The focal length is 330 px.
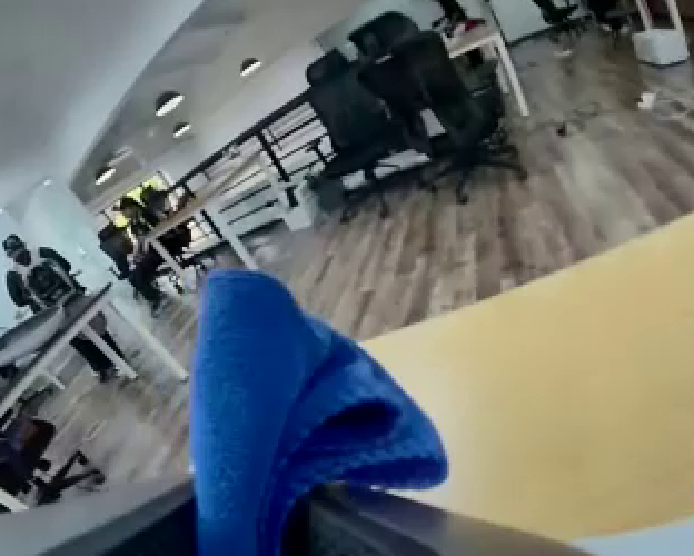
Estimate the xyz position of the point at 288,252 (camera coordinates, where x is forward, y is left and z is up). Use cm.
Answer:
(276.6, 48.0, 21.6)

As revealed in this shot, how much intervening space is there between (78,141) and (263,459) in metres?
5.157

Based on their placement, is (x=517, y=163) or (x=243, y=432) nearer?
(x=243, y=432)

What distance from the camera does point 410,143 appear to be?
201.0cm

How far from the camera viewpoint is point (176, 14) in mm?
2351

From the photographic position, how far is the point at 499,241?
160.2 centimetres

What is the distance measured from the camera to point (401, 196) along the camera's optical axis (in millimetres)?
2542

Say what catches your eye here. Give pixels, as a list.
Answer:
- table (666, 336)
- cloth (276, 403)

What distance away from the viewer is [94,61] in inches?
105.78

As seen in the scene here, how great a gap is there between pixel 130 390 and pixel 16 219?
3505 mm

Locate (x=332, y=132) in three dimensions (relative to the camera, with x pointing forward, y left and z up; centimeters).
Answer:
(258.8, 7.7, 114.4)

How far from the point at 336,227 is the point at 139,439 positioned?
206.3 cm

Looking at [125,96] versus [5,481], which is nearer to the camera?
[5,481]

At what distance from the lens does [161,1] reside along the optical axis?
2280 millimetres

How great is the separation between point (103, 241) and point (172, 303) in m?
1.986

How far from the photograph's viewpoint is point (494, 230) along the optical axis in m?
1.688

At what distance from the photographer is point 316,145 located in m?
2.474

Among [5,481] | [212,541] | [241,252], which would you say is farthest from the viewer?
[241,252]
